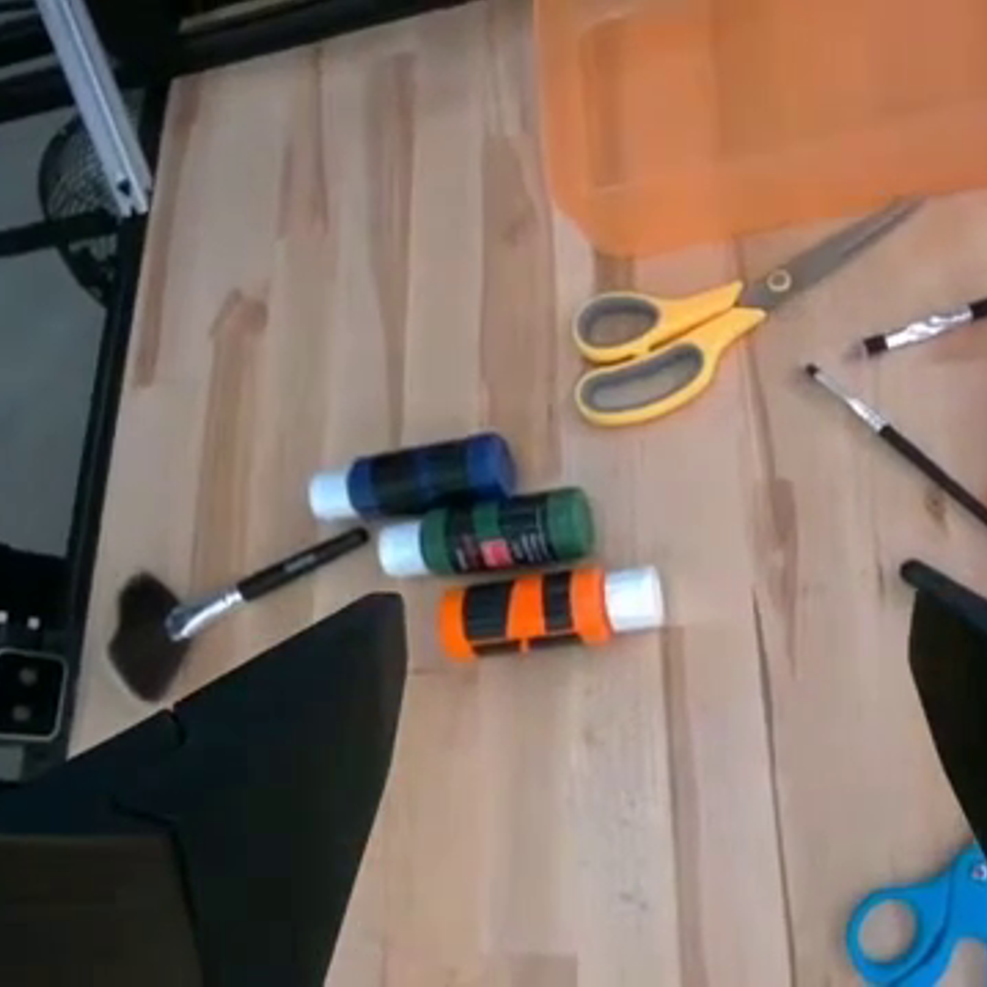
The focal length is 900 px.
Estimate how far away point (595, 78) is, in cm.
52.2
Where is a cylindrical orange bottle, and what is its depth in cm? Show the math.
Location: (589, 603)
Endpoints: (440, 627), (660, 596)
Apparent size = √((660 − 440)² + (627 − 596)²) = 222 px
Real size ≈ 10.1 cm
Depth = focal length × real size / apparent size = 900 × 10.1 / 222 = 40.9 cm
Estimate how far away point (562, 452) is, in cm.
45.1
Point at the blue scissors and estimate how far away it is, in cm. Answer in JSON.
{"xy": [949, 903], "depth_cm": 34.3}
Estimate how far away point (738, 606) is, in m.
0.405
